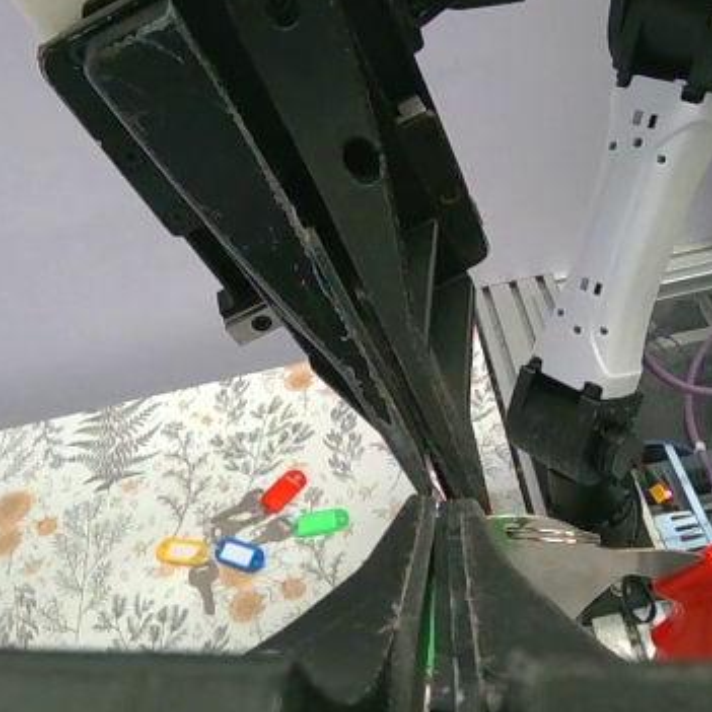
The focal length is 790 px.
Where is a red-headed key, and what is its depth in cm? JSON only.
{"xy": [287, 487], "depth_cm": 70.9}
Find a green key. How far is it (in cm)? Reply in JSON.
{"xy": [321, 522], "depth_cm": 67.7}
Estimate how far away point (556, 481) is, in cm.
59.5
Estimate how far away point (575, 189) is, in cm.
81.3
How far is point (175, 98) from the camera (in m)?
0.156
